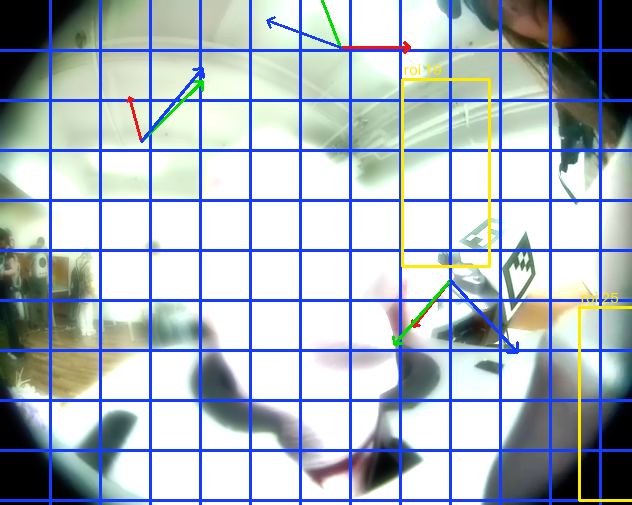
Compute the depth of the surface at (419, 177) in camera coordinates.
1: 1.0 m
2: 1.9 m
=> 2
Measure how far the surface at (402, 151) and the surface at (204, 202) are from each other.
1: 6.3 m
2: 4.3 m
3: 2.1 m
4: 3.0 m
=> 2
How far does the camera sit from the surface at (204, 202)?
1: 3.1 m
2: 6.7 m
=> 1
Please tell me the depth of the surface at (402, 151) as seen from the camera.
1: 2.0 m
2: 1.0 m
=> 1
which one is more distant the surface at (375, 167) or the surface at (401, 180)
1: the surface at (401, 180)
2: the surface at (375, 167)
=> 2
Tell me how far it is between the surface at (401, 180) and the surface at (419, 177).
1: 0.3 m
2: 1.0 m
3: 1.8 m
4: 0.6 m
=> 1
